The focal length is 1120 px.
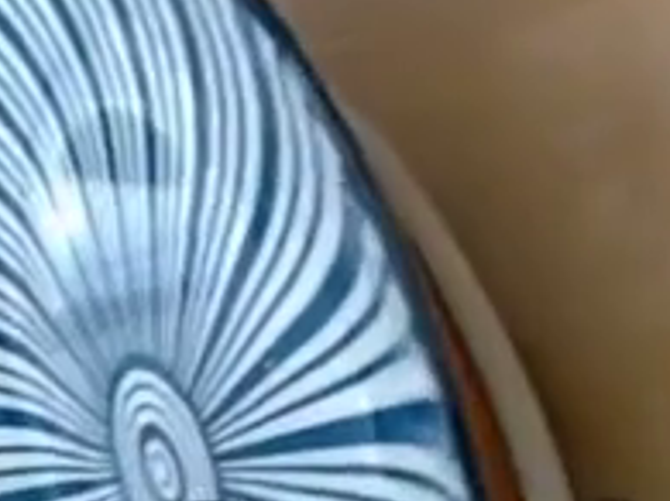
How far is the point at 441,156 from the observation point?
17.5cm

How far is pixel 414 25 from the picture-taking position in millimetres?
177

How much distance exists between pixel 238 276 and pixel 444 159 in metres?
0.039

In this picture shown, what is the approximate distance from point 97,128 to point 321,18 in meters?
0.043

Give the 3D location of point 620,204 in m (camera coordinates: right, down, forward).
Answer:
(0.037, -0.006, 0.148)

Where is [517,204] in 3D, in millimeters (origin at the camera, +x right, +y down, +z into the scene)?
(26, -6, 163)

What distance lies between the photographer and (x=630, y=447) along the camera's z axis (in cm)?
15.0

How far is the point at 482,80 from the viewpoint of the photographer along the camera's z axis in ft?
0.546

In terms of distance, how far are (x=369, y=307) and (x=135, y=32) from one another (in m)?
0.059

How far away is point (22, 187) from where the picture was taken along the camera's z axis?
0.682ft

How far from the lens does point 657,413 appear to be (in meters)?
0.146

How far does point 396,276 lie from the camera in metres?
0.127

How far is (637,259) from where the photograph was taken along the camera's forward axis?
14.6 cm

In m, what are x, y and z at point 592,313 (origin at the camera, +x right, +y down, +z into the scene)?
(0.035, 0.009, 0.153)

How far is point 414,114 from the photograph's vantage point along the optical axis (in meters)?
0.179
